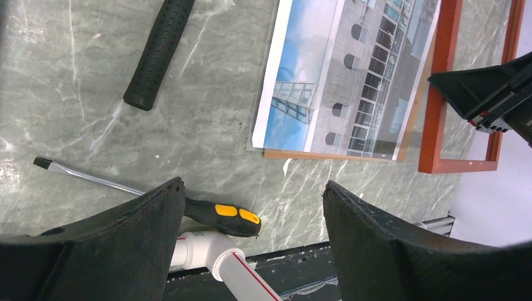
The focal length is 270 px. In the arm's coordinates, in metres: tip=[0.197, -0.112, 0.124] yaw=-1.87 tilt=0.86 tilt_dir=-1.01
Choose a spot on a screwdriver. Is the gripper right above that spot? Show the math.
Screwdriver: pixel (220, 216)
Going straight down, the gripper lands at: (180, 142)
Offset right in the picture ≈ 0.025 m
Offset up in the picture ≈ -0.071 m
Picture right, in the arm's axes = (cos(yaw), sin(yaw)) = (cos(-1.87), sin(-1.87)) = (-0.295, -0.956)
Picture up, in the arm's axes = (-sin(yaw), cos(yaw)) = (0.956, -0.295)
Move = offset right × picture right + offset up × picture up = 0.025 × (-0.295, -0.956) + (-0.071) × (0.956, -0.295) = (-0.075, -0.003) m
Goal = tip + move = (0.197, -0.112) + (-0.075, -0.003) = (0.122, -0.115) m
Length of the move = √((-0.075)² + (-0.003)²) = 0.075 m
Lined up (within 0.02 m)? 0.075 ≥ 0.02, so no
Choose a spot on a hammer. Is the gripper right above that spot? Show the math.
Hammer: pixel (157, 52)
Going straight down, the gripper lands at: (180, 142)
Offset right in the picture ≈ -0.018 m
Offset up in the picture ≈ 0.074 m
Picture right, in the arm's axes = (cos(yaw), sin(yaw)) = (cos(-1.87), sin(-1.87)) = (-0.295, -0.956)
Picture up, in the arm's axes = (-sin(yaw), cos(yaw)) = (0.956, -0.295)
Move = offset right × picture right + offset up × picture up = -0.018 × (-0.295, -0.956) + 0.074 × (0.956, -0.295) = (0.076, -0.005) m
Goal = tip + move = (0.197, -0.112) + (0.076, -0.005) = (0.273, -0.117) m
Length of the move = √(0.076² + (-0.005)²) = 0.076 m
Lined up (within 0.02 m)? 0.076 ≥ 0.02, so no
